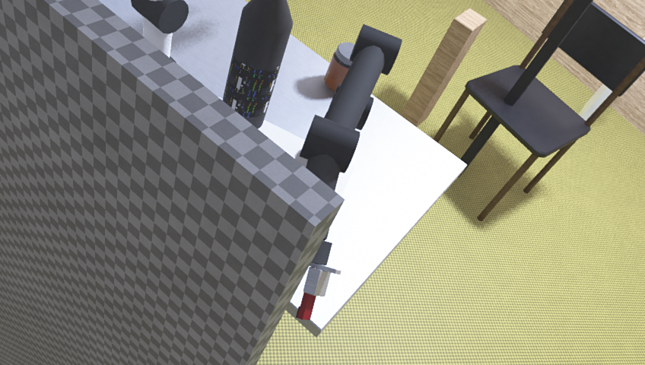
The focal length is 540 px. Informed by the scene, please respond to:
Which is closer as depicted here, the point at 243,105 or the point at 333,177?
the point at 333,177

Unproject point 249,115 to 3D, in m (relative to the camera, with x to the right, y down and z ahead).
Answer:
(-0.139, -0.127, 1.021)

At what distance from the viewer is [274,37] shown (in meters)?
0.894

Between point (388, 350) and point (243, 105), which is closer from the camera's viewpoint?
point (243, 105)

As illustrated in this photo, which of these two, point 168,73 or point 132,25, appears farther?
point 132,25

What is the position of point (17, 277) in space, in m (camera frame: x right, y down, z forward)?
(-0.281, 0.088, 0.499)

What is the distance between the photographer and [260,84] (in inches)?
38.09

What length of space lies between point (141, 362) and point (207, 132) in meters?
0.261

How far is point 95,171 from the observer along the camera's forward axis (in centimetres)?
28.8

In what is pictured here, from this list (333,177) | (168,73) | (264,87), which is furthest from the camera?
(264,87)

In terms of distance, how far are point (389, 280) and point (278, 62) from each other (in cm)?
127.1

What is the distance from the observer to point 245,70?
3.101 ft

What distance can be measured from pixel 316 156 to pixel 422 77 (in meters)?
1.850

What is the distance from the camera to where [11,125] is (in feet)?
1.071

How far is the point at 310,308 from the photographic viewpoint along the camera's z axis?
719mm

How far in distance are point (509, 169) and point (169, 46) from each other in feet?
6.823

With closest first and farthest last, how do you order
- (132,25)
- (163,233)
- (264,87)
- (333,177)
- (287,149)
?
1. (163,233)
2. (333,177)
3. (264,87)
4. (287,149)
5. (132,25)

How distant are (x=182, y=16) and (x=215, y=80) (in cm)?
18.4

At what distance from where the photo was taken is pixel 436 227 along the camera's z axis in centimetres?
228.4

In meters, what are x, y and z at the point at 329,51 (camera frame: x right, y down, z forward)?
(0.038, -0.698, 2.876)

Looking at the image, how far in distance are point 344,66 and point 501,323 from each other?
1.357 m

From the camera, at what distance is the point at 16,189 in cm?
37.9

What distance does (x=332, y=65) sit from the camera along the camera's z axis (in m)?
1.183
